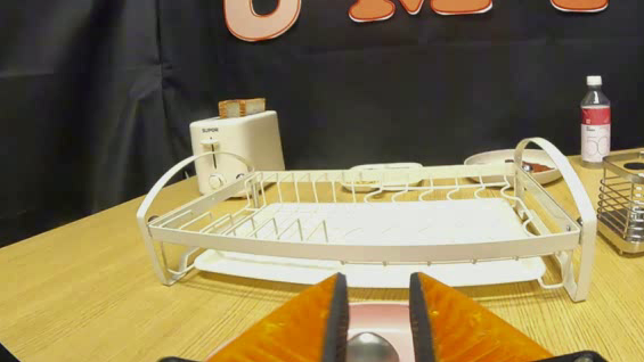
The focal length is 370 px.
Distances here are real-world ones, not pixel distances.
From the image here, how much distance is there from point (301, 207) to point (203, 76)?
0.668m

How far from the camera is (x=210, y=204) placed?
428 millimetres

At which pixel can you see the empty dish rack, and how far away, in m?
[364,225], 0.470 m

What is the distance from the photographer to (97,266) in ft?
1.318

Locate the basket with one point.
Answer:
(642, 198)

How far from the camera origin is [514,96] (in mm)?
746

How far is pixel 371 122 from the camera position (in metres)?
0.892

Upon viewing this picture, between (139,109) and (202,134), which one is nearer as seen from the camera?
(202,134)

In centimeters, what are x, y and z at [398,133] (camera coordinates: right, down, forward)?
(18.2, -12.8, 87.4)

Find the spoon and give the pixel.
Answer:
(372, 360)

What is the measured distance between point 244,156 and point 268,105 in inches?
14.99

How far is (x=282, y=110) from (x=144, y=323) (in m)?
0.781

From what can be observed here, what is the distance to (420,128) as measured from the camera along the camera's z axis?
2.794 feet

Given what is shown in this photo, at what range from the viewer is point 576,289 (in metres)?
0.232

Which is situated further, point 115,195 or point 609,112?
point 115,195

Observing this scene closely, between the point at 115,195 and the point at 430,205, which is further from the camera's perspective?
the point at 115,195

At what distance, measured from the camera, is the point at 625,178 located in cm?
26.7

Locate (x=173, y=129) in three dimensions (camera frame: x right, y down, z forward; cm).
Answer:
(-46.0, -16.6, 107.8)

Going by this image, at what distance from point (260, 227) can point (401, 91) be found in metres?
0.547

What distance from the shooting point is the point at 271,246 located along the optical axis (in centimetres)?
30.8
